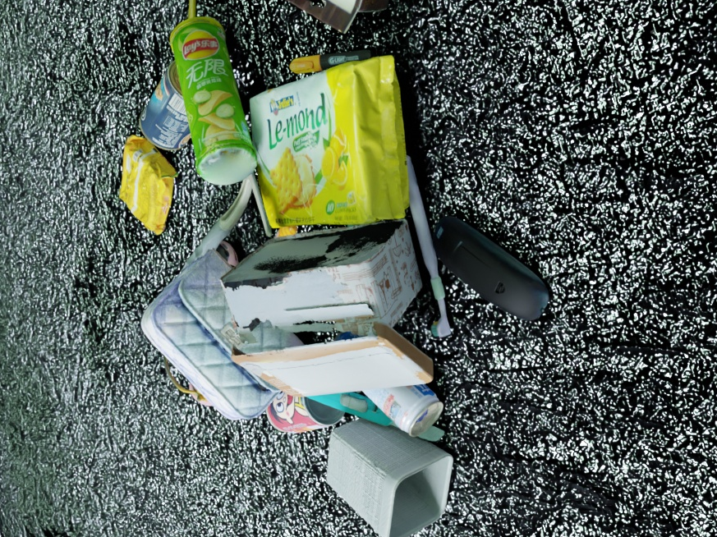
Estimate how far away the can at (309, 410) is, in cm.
95.3
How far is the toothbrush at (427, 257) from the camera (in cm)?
77.2
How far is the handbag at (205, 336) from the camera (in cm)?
92.9
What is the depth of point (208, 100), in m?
0.870
